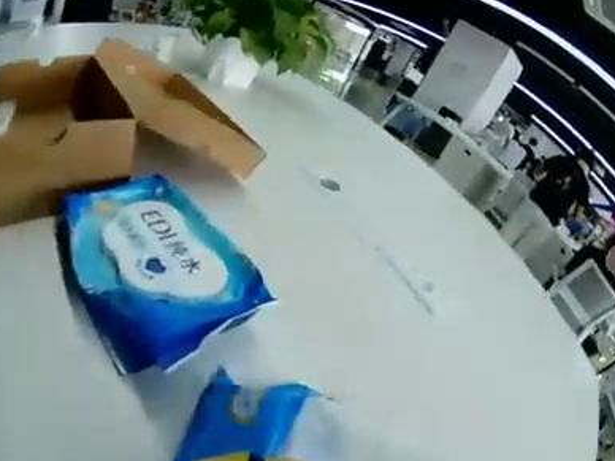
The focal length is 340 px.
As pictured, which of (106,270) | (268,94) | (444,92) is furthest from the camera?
(444,92)

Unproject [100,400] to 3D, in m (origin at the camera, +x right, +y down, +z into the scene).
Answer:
(-0.123, 0.098, 0.153)

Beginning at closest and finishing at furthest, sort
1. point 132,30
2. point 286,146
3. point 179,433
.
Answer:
point 179,433
point 286,146
point 132,30

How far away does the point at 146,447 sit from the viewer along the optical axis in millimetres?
144

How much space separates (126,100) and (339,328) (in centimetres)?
30.0

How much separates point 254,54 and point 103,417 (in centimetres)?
72.5

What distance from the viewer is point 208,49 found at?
0.722 m

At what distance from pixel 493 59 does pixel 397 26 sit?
6.879 ft

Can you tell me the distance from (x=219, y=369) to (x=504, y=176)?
3.310 m

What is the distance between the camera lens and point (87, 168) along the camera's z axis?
0.239 meters

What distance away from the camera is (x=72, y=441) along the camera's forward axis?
4.89 inches

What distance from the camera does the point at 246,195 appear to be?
1.289 feet

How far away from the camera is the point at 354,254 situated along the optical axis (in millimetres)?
396

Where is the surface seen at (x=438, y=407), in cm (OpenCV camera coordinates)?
(13.2, 16.1, 27.0)

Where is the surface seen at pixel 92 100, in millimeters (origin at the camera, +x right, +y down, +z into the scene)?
(-277, -195, 364)

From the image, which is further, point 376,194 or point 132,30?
point 132,30

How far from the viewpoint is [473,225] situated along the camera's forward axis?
2.491ft

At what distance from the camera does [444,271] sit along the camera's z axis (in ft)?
1.588

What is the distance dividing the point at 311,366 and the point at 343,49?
6832 mm

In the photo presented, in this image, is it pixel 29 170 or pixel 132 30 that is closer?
pixel 29 170

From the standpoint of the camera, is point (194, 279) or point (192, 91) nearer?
point (194, 279)

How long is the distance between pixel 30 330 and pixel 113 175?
0.155 metres

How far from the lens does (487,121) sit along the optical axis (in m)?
5.063
